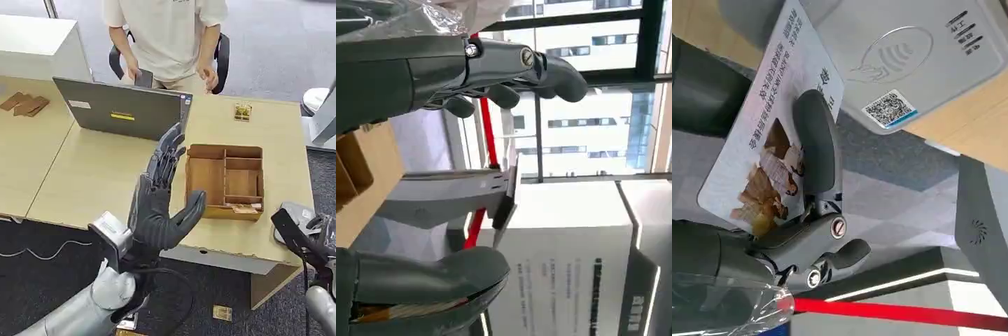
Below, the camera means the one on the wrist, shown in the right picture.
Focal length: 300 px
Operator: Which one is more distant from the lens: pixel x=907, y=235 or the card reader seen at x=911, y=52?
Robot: pixel x=907, y=235
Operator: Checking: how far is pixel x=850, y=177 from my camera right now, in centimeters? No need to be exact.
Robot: 185 cm
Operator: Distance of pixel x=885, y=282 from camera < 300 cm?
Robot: no
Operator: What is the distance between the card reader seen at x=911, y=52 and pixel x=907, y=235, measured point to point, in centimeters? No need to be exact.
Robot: 285 cm
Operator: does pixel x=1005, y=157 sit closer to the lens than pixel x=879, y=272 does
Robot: yes
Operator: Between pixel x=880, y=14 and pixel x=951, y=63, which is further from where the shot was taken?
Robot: pixel x=951, y=63
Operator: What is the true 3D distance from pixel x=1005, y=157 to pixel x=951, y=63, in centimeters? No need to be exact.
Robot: 17 cm
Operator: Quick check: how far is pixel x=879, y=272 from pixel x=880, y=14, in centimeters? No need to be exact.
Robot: 394 cm
